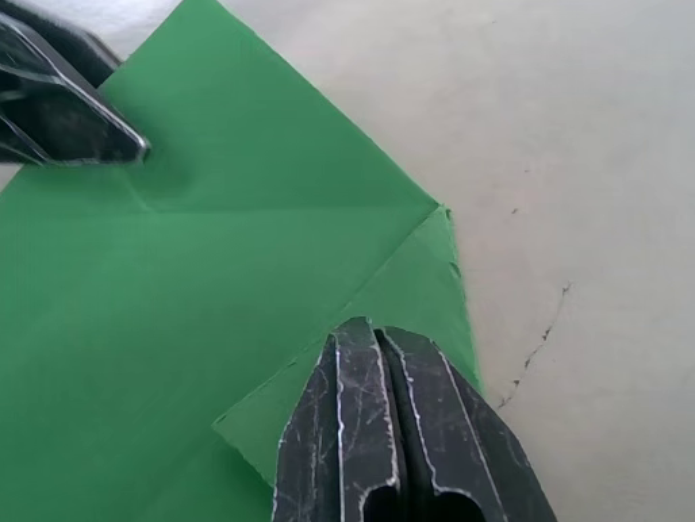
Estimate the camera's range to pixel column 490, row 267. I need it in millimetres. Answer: 117
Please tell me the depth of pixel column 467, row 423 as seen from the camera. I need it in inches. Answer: 2.6
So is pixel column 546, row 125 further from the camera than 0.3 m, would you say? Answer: Nope.
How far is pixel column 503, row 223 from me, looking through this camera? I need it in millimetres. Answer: 123
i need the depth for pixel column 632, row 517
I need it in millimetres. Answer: 87
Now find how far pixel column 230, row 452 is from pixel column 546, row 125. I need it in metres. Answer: 0.111
